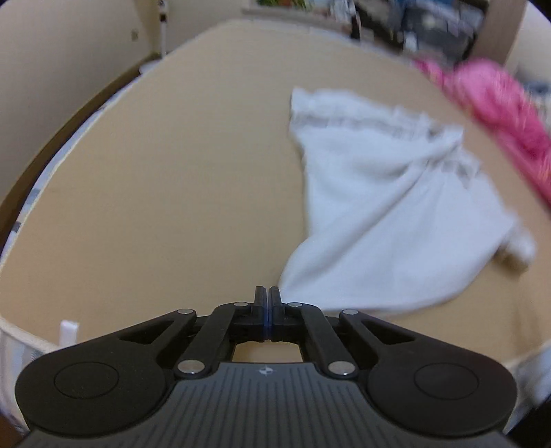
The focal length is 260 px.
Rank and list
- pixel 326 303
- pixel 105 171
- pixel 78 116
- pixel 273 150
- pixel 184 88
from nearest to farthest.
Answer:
pixel 326 303 < pixel 105 171 < pixel 273 150 < pixel 184 88 < pixel 78 116

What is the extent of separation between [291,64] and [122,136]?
533 mm

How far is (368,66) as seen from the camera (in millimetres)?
808

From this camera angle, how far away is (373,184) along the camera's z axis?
0.345 metres

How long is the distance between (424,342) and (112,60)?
6.593 feet

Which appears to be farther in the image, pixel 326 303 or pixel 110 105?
pixel 110 105

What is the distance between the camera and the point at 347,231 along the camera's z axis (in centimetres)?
25.1

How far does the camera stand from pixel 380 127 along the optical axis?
1.401ft

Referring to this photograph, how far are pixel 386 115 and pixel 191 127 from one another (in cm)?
41.6

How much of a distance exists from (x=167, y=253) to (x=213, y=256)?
1.86 inches

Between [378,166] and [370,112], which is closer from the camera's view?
[378,166]

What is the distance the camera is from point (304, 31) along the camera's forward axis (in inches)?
41.71

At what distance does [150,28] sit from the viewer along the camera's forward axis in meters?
1.337

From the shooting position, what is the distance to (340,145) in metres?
0.379

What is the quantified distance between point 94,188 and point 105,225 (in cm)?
7.2

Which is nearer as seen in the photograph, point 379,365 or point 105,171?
point 379,365

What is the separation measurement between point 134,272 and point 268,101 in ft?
1.299

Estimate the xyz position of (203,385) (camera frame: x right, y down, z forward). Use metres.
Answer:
(-0.016, 0.038, 0.053)

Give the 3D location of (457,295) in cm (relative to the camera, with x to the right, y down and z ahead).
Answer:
(24.4, 8.4, 26.1)

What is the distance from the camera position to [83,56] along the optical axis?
0.964m

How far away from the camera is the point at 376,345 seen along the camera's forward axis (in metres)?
0.070

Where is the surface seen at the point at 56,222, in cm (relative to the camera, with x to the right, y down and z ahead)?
(-26.4, -1.0, 23.6)

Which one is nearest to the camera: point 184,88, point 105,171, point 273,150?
point 105,171
